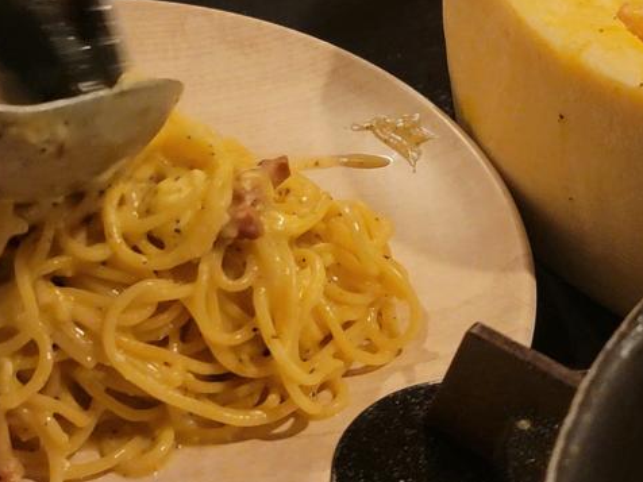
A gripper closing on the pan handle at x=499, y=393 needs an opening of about 0.038 m.
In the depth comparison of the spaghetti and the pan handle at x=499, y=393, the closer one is the pan handle.
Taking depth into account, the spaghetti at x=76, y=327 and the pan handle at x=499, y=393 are 0.224 m apart.
